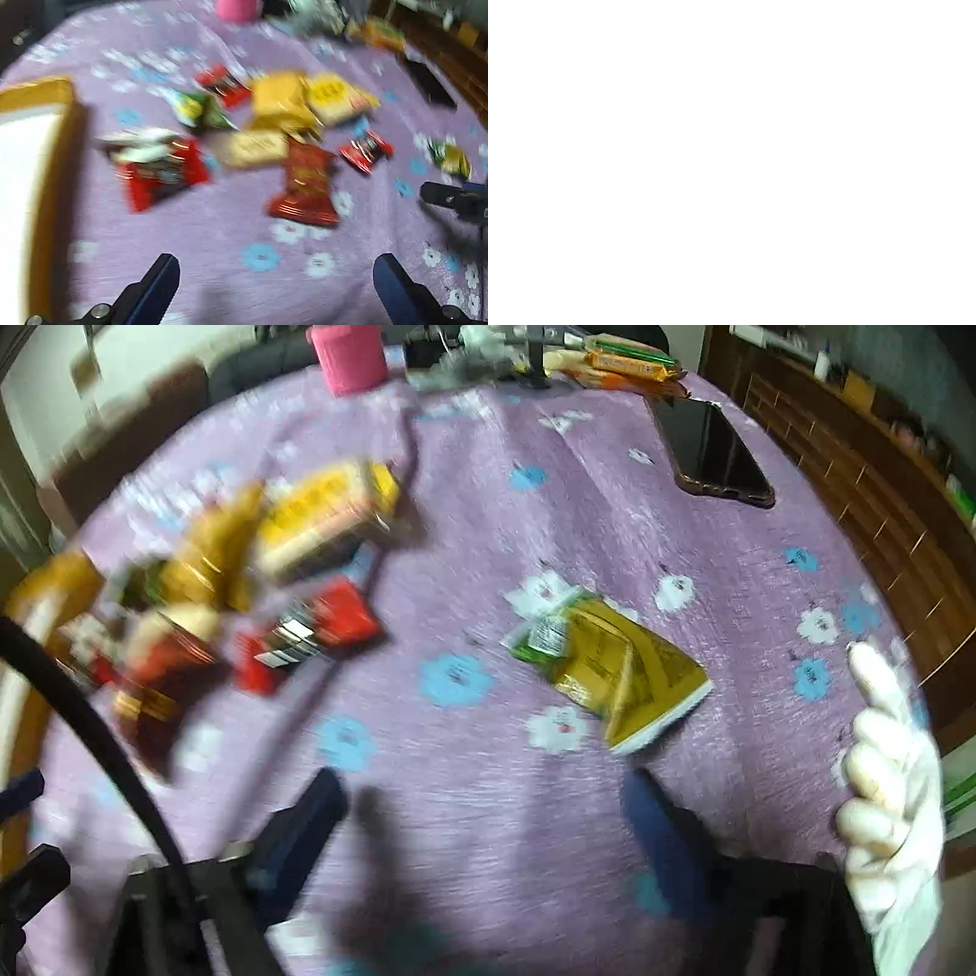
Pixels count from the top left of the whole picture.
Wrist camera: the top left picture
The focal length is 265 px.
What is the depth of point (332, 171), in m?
0.231
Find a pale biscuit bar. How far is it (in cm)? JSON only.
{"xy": [257, 147], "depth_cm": 21.6}
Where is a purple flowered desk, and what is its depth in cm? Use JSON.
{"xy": [235, 311], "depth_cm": 14.3}
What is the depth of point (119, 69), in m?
0.263
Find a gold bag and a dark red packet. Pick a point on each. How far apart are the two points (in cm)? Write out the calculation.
Gold bag: at (280, 100), depth ≈ 22.7 cm
Dark red packet: at (306, 182), depth ≈ 18.2 cm
Gap across the image ≈ 7.5 cm
Depth gap = 22.7 − 18.2 = 4.5 cm
Total distance = √(gap across the image² + depth gap²) = √(7.5² + 4.5²) = 8.7 cm
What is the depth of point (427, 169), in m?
0.263
